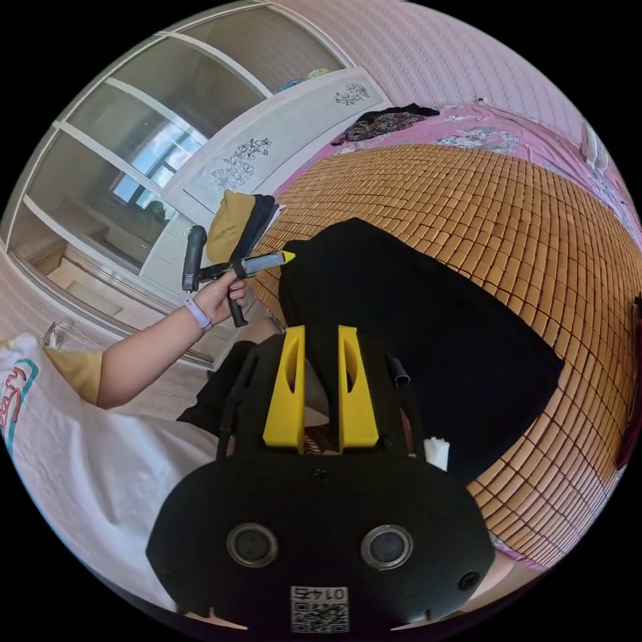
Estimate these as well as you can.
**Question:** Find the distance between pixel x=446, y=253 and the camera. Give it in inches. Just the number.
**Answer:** 11.8

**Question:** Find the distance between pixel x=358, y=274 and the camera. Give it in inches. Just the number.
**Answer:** 14.3

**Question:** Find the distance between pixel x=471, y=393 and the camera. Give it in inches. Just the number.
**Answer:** 7.7

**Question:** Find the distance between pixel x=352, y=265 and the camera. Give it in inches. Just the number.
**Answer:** 14.8

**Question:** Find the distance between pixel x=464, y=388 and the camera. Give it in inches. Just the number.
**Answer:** 8.0

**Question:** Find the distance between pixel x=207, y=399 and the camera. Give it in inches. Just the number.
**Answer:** 13.3

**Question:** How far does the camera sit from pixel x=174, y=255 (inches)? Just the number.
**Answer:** 38.7

